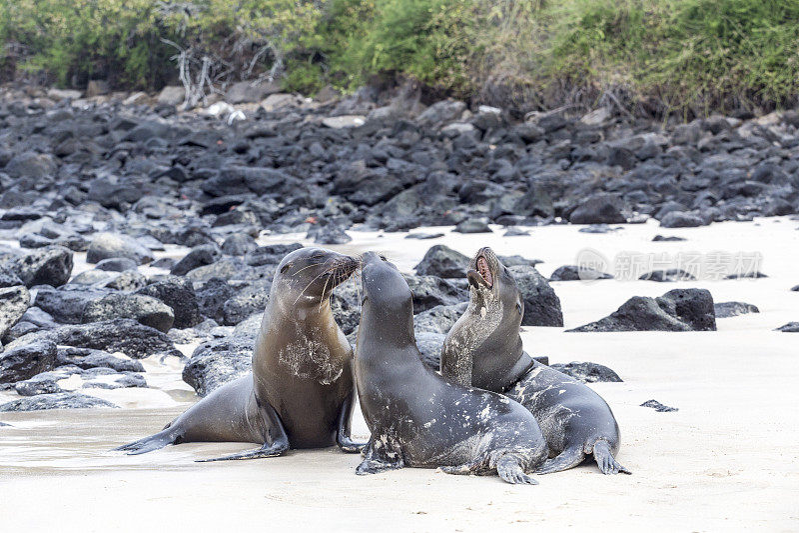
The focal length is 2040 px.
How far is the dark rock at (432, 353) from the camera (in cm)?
1147.7
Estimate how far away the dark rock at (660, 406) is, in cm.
1037.5
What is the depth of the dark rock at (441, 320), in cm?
1464.8
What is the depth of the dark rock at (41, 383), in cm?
1271.9
